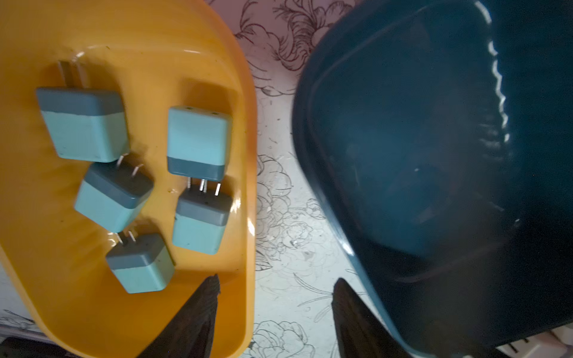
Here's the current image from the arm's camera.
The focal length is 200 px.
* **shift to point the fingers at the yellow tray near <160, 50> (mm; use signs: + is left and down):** (+85, -98)
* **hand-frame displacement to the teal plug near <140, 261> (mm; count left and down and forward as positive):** (+122, +55, +64)
